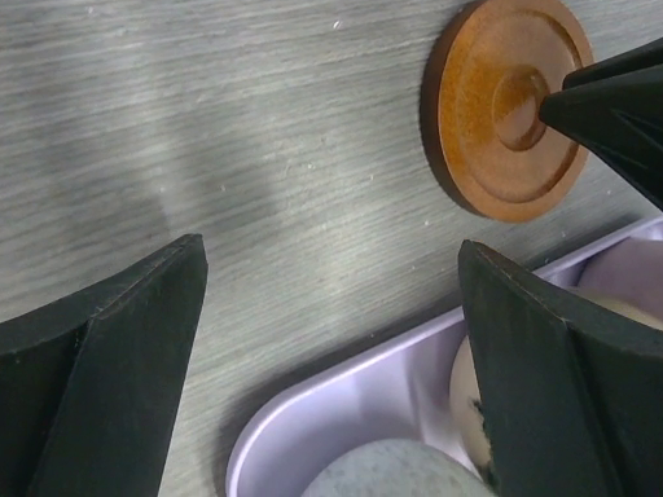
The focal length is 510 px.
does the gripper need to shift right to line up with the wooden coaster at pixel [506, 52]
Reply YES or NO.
YES

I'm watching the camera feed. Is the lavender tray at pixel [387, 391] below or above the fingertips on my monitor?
below

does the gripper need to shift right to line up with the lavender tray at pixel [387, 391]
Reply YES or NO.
YES

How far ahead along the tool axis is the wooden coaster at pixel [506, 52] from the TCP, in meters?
0.114

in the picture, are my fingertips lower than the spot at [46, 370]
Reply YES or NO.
NO

